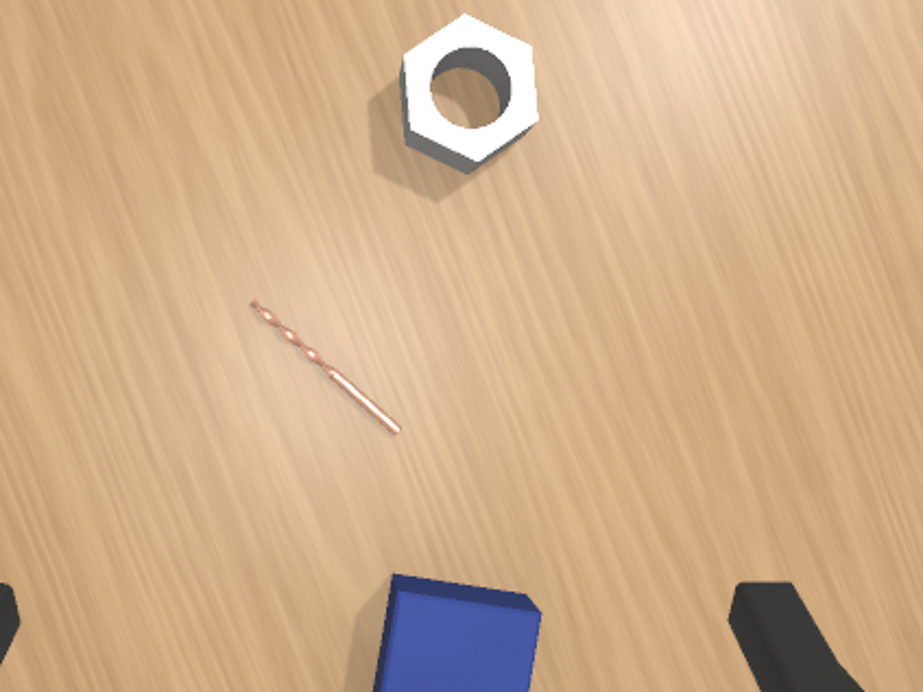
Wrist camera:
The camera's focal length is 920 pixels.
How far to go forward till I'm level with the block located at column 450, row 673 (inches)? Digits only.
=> 3.9
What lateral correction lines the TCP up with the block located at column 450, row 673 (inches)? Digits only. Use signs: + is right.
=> +0.8
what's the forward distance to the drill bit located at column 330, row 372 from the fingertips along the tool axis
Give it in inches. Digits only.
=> 6.2
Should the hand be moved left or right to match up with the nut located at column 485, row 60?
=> right
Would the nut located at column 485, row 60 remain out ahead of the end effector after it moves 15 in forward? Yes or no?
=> No.
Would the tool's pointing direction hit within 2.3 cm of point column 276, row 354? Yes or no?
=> No.
